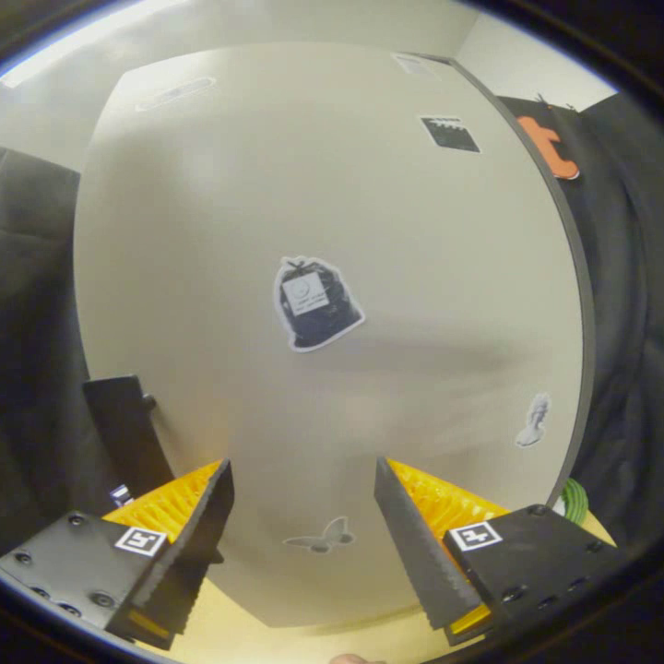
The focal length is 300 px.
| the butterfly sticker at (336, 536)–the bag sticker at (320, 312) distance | 6.1 inches. |
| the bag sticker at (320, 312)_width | 1.5 inches. |
